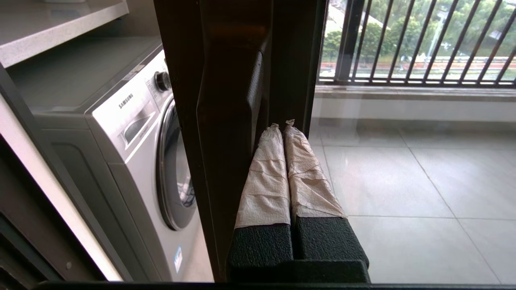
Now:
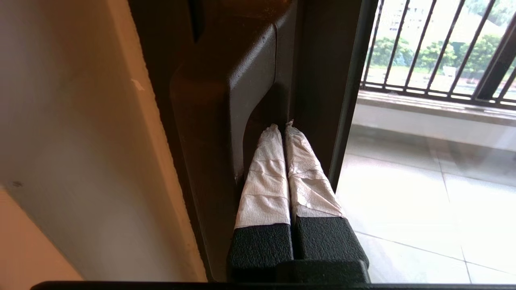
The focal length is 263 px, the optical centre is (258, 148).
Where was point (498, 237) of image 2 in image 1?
[367, 189]
